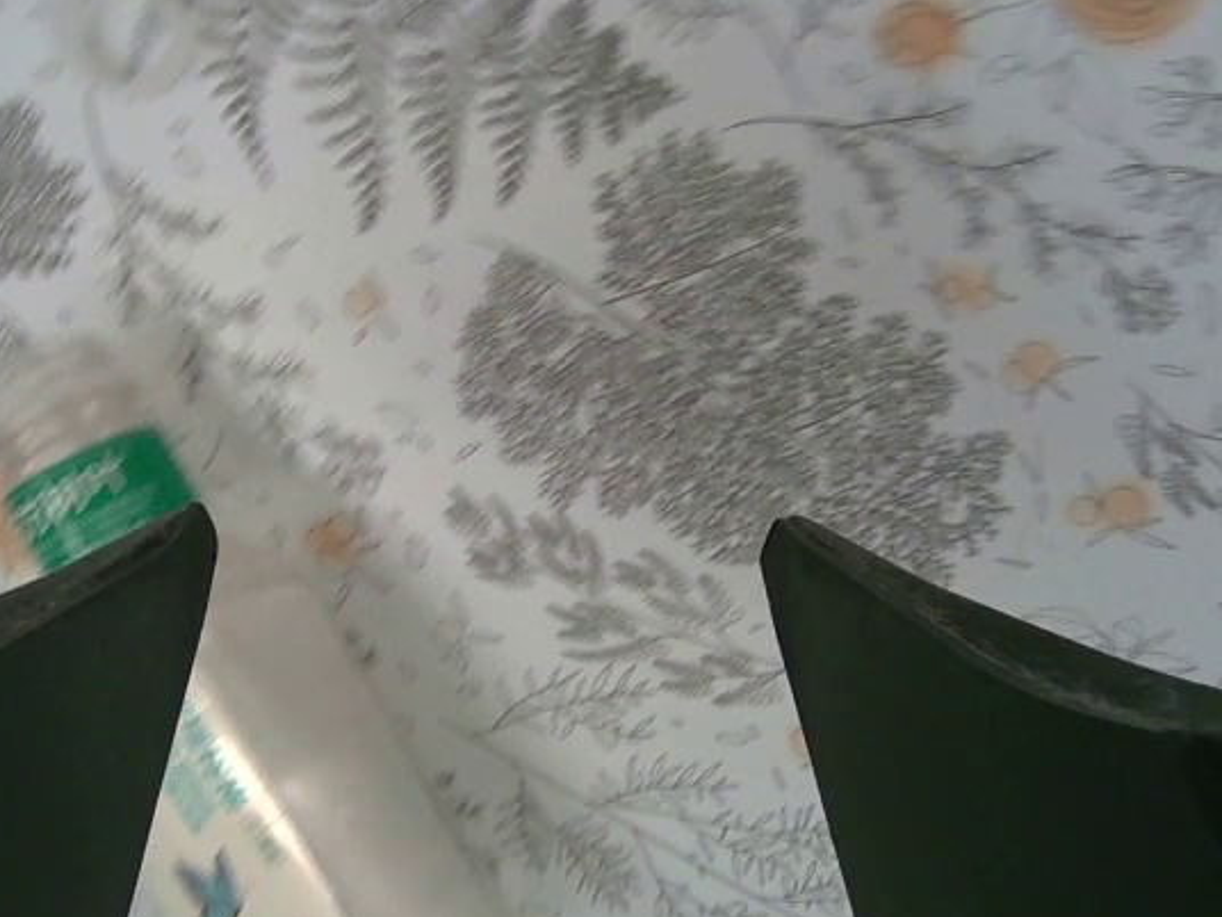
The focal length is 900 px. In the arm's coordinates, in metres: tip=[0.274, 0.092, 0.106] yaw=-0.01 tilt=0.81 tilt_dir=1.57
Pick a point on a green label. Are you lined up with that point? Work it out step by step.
Green label: at (115, 487)
Going straight down, the gripper lands at: (496, 464)
Offset right in the picture ≈ -0.090 m
Offset up in the picture ≈ -0.001 m
Picture right, in the arm's axes = (cos(yaw), sin(yaw)) = (cos(-0.01), sin(-0.01)) = (1.000, -0.010)
Picture up, in the arm's axes = (-sin(yaw), cos(yaw)) = (0.010, 1.000)
Move = offset right · picture right + offset up · picture up = -0.090 · (1.000, -0.010) + (-0.001) · (0.010, 1.000) = (-0.090, 0.000) m
Target = tip + move = (0.274, 0.092) + (-0.090, 0.000) = (0.184, 0.092) m
Distance to move = √((-0.090)² + 0.000²) = 0.090 m
Lined up (within 0.02 m)? 0.090 ≥ 0.02, so no
